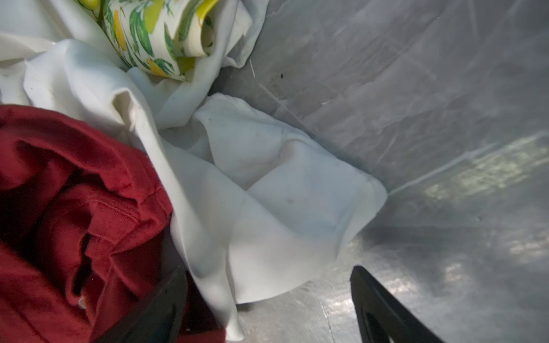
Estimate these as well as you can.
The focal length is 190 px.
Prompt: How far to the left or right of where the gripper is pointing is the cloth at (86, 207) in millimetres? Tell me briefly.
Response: Looks like 126 millimetres left.

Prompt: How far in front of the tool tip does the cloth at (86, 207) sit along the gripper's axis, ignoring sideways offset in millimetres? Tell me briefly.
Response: Approximately 48 millimetres.

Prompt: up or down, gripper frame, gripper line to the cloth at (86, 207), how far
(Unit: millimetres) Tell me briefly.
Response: Shift 2 millimetres up to line up.

